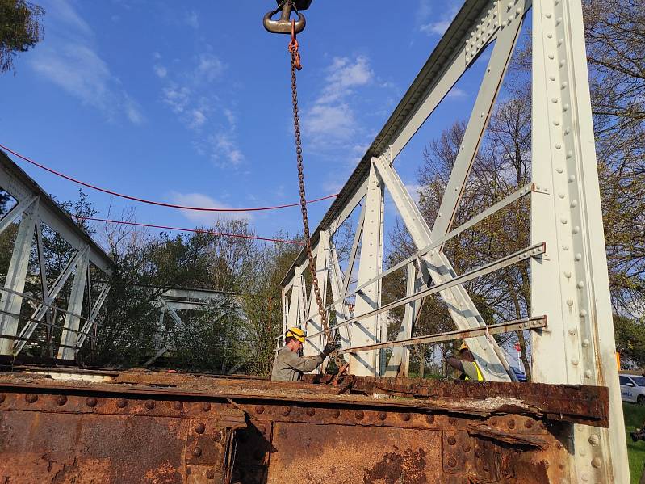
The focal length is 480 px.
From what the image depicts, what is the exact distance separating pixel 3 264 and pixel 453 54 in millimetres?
18755

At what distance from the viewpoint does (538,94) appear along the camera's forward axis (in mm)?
3122

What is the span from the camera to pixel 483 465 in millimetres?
2611

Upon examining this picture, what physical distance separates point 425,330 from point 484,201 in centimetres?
525

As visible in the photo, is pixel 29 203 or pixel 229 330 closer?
pixel 29 203

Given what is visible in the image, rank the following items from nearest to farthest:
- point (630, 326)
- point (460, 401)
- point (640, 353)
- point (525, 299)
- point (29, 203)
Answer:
point (460, 401)
point (29, 203)
point (525, 299)
point (630, 326)
point (640, 353)

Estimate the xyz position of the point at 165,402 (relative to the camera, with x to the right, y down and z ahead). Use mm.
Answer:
(-845, 866, 2598)

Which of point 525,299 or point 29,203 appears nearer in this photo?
point 29,203

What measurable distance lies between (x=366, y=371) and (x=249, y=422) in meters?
4.19

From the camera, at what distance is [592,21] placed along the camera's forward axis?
13.3m

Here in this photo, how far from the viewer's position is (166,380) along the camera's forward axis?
4.78m

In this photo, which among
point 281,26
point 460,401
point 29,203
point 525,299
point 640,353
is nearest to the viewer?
point 460,401

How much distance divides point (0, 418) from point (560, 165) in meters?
3.42

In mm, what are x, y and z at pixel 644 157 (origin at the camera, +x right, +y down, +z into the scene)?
(7863, -2070, 11751)

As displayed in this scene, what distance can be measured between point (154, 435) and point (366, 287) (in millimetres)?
4413

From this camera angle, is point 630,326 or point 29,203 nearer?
point 29,203

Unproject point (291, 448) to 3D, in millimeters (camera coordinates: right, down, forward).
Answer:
(-169, 1136, 2658)

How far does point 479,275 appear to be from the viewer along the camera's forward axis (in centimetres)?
314

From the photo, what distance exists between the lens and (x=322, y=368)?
31.9ft

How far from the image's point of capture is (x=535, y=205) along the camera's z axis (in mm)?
2895

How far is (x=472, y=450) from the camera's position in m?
2.66

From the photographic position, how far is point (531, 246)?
285cm

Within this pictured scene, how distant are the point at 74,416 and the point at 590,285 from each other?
282 cm
